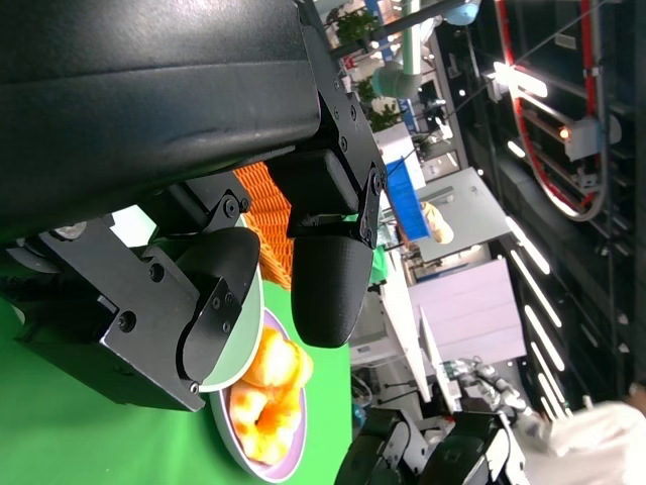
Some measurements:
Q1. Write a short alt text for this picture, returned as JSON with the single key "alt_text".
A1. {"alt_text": "Black robot gripper at a light green dish beside a plate of bread on a green table"}

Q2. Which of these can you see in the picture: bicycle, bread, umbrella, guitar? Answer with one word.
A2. Bread

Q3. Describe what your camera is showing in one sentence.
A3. A black gripper is at a pale green dish on a green tabletop, next to an oval plate of golden-brown bread, with an orange woven basket behind and a large indoor workspace in the background.

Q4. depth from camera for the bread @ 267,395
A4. Somewhere near 41.0cm.

